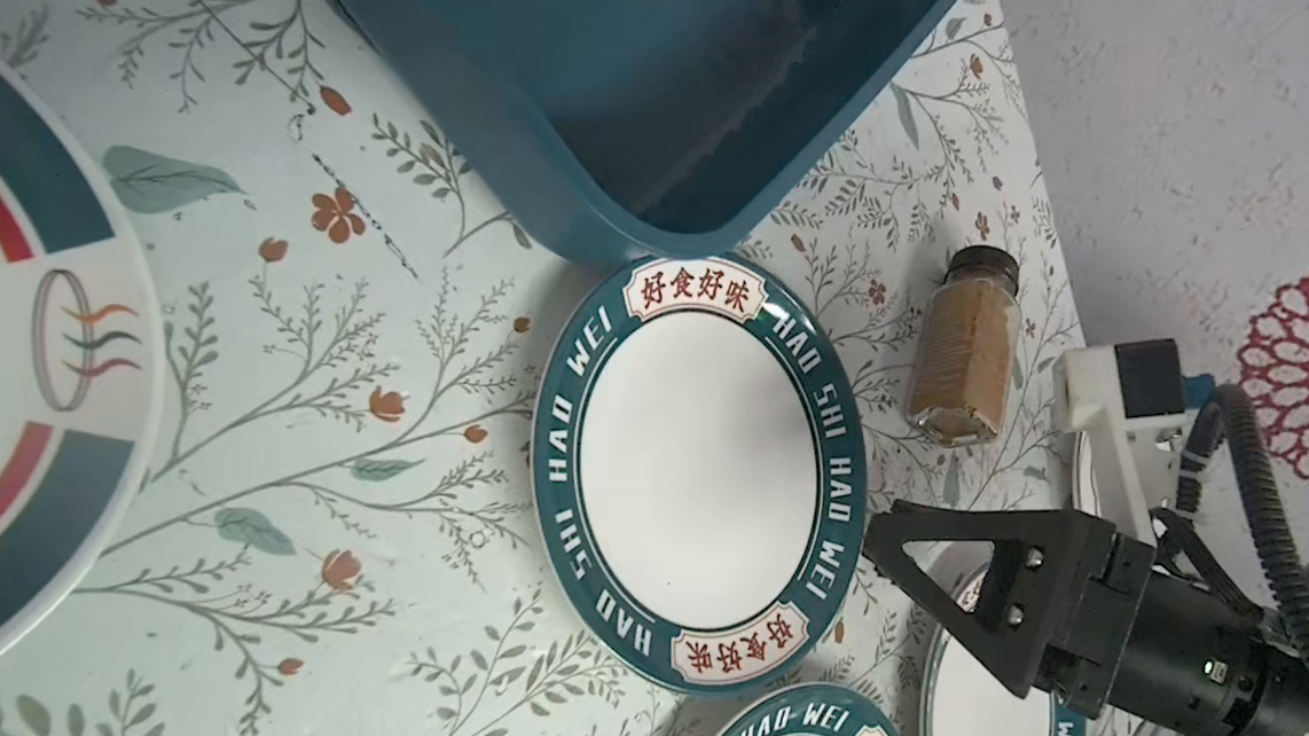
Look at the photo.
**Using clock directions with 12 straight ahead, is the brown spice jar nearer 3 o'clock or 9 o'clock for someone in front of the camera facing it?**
9 o'clock

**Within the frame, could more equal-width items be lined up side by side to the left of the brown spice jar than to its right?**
yes

